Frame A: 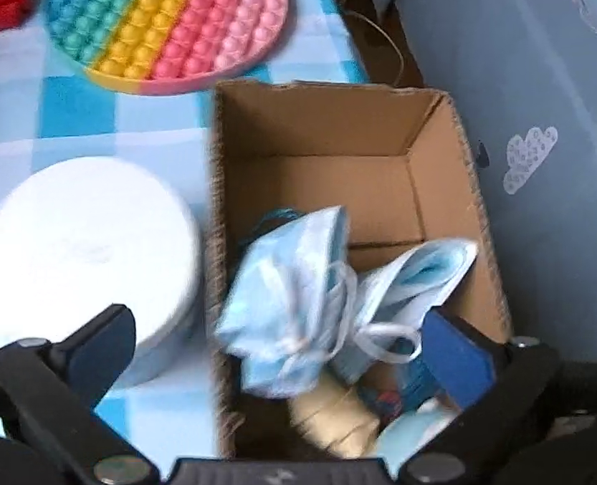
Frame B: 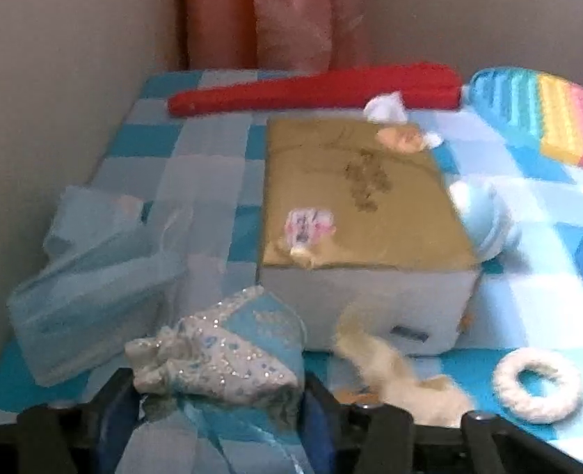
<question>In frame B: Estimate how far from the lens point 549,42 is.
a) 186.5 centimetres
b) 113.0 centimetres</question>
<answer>b</answer>
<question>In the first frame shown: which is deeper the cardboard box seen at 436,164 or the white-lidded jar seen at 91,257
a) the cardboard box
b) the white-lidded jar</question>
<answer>a</answer>
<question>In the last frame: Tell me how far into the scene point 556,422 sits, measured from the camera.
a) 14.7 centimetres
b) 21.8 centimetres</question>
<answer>b</answer>
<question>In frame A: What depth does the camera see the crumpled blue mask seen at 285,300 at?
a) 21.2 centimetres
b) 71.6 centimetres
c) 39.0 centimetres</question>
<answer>a</answer>
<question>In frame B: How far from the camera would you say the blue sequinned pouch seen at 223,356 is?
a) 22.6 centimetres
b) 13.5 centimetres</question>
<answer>b</answer>
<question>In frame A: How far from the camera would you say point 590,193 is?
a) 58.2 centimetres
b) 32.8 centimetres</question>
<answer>a</answer>
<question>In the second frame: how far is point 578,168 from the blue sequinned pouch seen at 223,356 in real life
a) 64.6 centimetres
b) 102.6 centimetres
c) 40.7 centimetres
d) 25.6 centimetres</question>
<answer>c</answer>
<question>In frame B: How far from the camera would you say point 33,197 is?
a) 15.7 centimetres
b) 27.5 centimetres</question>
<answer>b</answer>
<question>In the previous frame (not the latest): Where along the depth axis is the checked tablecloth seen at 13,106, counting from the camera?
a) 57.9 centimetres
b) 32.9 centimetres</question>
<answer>b</answer>
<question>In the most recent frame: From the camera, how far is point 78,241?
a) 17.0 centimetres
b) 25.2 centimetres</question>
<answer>b</answer>
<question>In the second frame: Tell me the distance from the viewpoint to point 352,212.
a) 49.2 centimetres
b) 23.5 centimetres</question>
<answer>b</answer>
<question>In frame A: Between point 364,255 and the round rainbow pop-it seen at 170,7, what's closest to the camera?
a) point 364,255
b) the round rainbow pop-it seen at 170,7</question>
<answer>a</answer>
